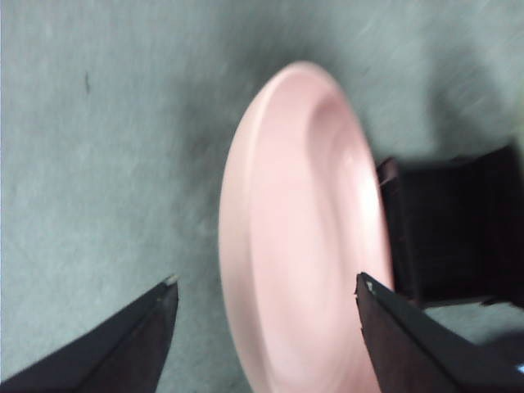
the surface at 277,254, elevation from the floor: 3 inches
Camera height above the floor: 12 inches
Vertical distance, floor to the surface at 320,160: 2 inches
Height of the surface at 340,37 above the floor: 0 inches
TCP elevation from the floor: 7 inches
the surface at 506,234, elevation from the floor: 2 inches
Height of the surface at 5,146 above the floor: 0 inches
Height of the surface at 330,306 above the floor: 2 inches
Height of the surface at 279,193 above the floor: 3 inches
